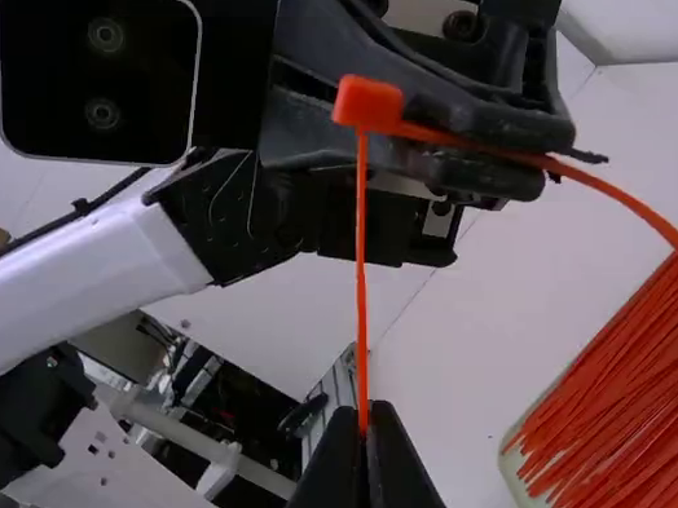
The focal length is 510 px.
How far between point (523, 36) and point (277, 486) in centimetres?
131.0

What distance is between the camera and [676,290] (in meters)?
0.428

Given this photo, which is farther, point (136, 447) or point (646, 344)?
point (646, 344)

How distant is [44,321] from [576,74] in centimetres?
81.7

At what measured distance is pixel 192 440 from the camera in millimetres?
1180

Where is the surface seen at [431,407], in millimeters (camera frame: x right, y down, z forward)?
(121, 200, 658)

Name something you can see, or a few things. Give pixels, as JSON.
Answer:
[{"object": "strap", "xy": [360, 265]}]

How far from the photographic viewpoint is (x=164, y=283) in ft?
0.838

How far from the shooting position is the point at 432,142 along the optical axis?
6.4 centimetres

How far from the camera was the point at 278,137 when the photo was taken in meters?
0.116

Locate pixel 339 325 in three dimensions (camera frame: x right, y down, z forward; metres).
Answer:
(0.002, 0.125, 0.901)

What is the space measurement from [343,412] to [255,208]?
0.069 m

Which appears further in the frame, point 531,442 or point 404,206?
point 531,442

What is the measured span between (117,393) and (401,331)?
0.670 m

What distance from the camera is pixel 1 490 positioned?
33.7 centimetres

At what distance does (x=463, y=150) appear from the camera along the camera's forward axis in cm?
6.3

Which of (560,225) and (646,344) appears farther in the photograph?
(560,225)

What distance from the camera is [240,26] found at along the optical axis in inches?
5.45
